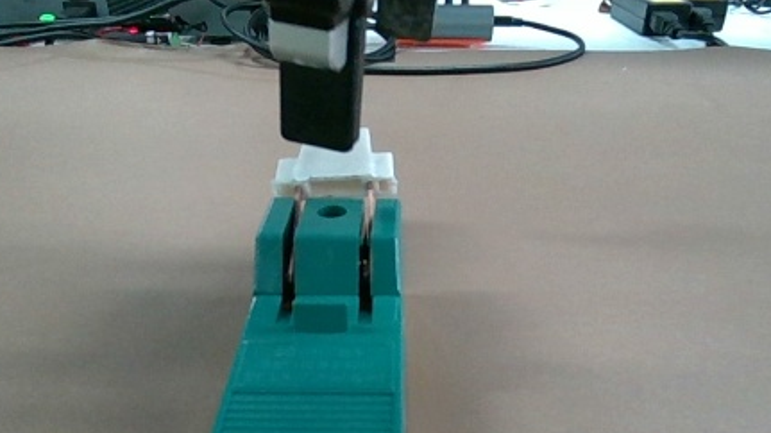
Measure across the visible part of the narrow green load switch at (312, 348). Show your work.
Physical span ≈ 4.2 cm
Endpoints: (239, 350), (404, 346)
Apparent span = √((404 − 239)² + (350 − 346)²) = 165 px
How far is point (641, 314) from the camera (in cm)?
24.3
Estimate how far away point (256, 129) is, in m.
0.416
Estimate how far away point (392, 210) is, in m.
0.208
